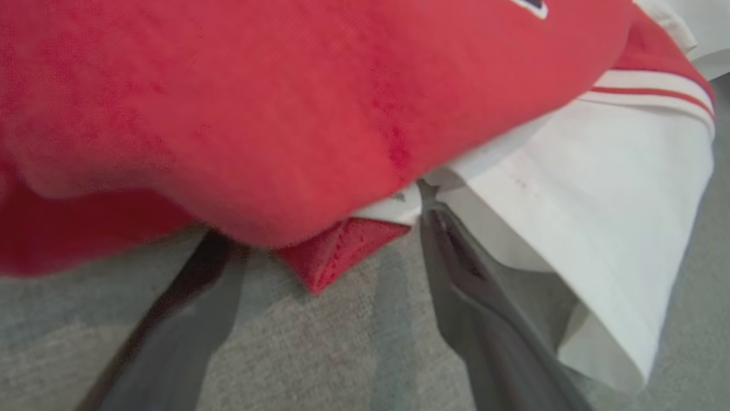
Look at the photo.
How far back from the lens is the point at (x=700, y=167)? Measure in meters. 0.166 m.
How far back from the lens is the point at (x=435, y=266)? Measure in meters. 0.092 m.
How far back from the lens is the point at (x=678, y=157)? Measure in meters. 0.161 m.
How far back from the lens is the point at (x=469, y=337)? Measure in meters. 0.078 m.
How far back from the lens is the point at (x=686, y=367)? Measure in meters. 0.171 m.
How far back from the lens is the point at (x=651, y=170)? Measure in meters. 0.152 m.
